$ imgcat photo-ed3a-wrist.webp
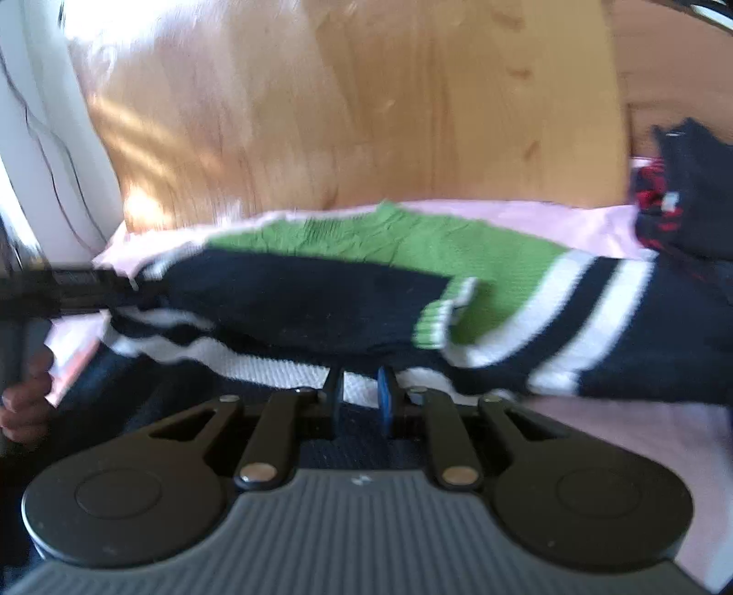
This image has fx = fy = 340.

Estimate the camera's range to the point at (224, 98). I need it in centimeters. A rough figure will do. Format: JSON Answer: {"result_cm": 33}
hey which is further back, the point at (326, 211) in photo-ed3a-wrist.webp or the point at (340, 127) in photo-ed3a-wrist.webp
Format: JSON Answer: {"result": "point at (326, 211) in photo-ed3a-wrist.webp"}
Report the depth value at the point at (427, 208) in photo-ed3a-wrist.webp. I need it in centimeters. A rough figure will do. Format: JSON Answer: {"result_cm": 34}
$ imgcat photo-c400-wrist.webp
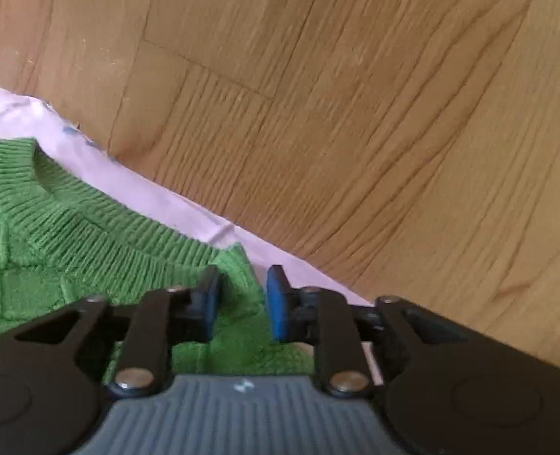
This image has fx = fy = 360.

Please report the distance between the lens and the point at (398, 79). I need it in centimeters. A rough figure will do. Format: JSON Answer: {"result_cm": 13}
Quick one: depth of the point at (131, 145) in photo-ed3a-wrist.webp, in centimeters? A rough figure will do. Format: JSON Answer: {"result_cm": 42}
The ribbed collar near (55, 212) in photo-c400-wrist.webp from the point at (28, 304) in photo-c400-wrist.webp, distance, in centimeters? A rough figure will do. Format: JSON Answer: {"result_cm": 5}
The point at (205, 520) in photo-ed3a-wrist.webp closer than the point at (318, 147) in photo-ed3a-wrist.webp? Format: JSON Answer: {"result": true}
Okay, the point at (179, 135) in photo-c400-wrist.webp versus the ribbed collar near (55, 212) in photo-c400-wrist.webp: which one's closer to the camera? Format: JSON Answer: {"result": "ribbed collar near (55, 212) in photo-c400-wrist.webp"}
